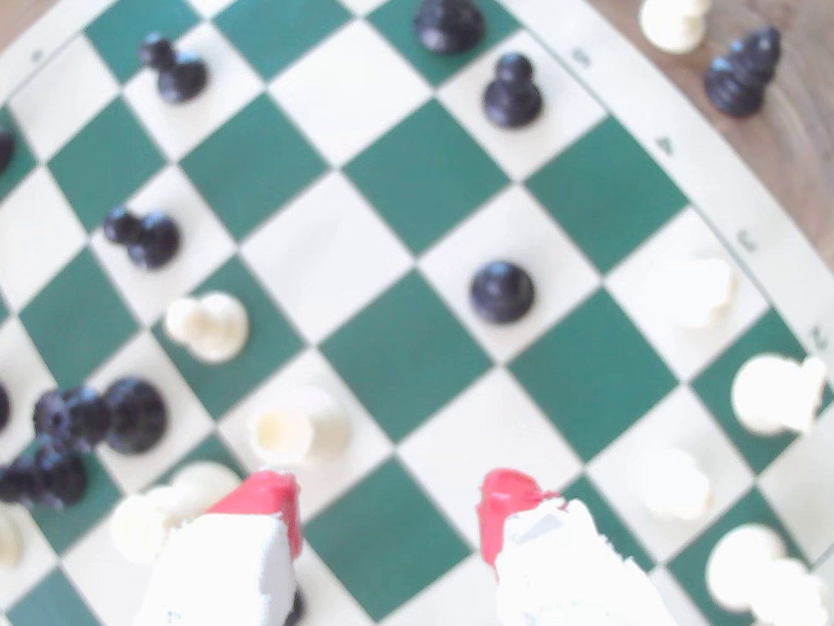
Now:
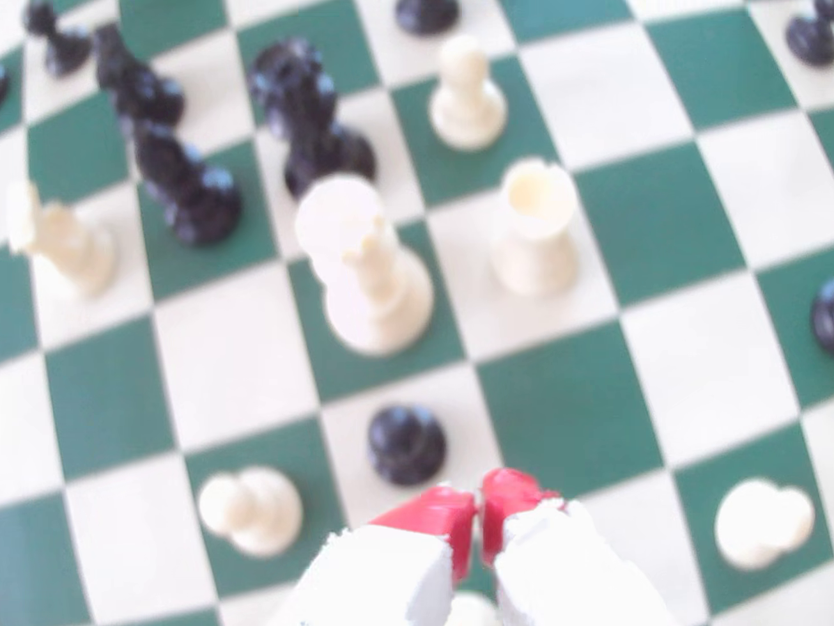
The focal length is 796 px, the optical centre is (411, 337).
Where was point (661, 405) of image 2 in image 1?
[455, 511]
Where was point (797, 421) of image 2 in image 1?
[582, 478]
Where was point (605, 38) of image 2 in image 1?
[305, 194]
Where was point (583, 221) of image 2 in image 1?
[339, 386]
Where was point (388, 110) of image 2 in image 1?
[154, 348]
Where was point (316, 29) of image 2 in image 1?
[72, 286]
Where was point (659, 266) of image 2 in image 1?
[415, 397]
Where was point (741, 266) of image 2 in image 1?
[488, 365]
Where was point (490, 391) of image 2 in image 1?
[318, 548]
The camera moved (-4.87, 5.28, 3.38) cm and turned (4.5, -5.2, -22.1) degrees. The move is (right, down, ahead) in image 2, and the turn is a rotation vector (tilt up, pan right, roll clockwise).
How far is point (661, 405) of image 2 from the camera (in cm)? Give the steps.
Match in image 1: (455, 511)
Lens distortion: too large to triangulate
Depth by eye: about 17.4 cm
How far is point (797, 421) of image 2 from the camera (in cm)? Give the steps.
Match in image 1: (582, 478)
Lens distortion: too large to triangulate
Depth by eye: about 16.9 cm
